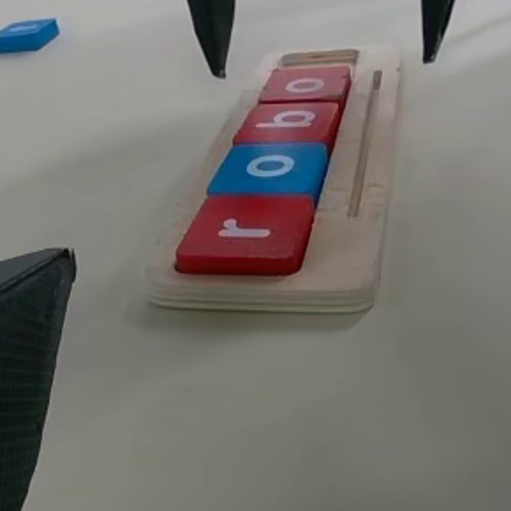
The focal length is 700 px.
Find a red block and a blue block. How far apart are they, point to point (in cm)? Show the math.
Red block: at (293, 81), depth ≈ 23.4 cm
Blue block: at (279, 168), depth ≈ 19.3 cm
Offset across the image ≈ 3.4 cm
Depth offset = 23.4 − 19.3 = 4.1 cm
Distance = √(offset across the image² + depth offset²) = √(3.4² + 4.1²) = 5.3 cm
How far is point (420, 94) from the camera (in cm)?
23.8
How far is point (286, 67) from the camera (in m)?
0.261
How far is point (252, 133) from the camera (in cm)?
21.4
